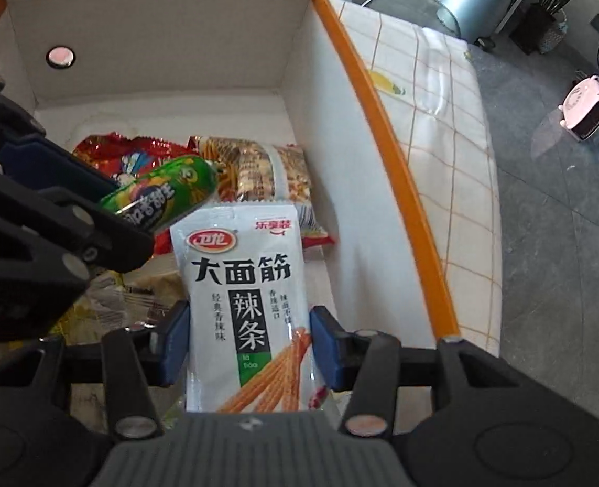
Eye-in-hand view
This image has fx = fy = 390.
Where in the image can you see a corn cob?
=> I'd need a view that shows the corn cob, and this one doesn't.
What's the z-distance of the spot at pixel (124, 17) from the camera? [centimetres]
=> 20.7 cm
Point to a white spicy-strip pouch, then give the depth in centimetres.
=> (244, 287), 14.5 cm
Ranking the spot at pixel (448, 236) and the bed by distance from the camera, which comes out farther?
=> The camera can't see the bed from here.
